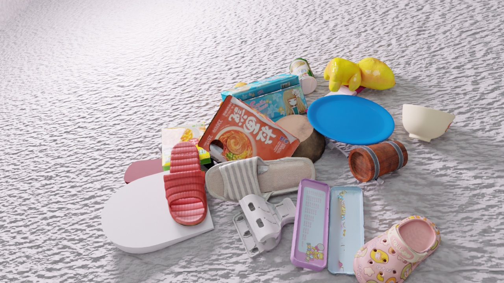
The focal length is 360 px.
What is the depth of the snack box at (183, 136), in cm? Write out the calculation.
Opposite edges: (161, 163), (210, 155)
True span ≈ 14.1 cm
Span in the image = √((210 − 161)² + (163 − 155)²) = 50 px
Depth = focal length × true span ÷ span in the image = 360 × 14.1 ÷ 50 = 101.5 cm
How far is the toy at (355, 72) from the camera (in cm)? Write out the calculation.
Opposite edges: (323, 75), (393, 72)
True span ≈ 20.6 cm
Span in the image = √((393 − 323)² + (75 − 72)²) = 70 px
Depth = focal length × true span ÷ span in the image = 360 × 20.6 ÷ 70 = 105.9 cm
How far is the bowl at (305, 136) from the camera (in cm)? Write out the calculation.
Opposite edges: (290, 114), (314, 162)
True span ≈ 14.3 cm
Span in the image = √((314 − 290)² + (162 − 114)²) = 54 px
Depth = focal length × true span ÷ span in the image = 360 × 14.3 ÷ 54 = 95.3 cm
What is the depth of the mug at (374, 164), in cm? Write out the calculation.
Opposite edges: (349, 169), (406, 150)
True span ≈ 14.1 cm
Span in the image = √((406 − 349)² + (169 − 150)²) = 60 px
Depth = focal length × true span ÷ span in the image = 360 × 14.1 ÷ 60 = 84.6 cm
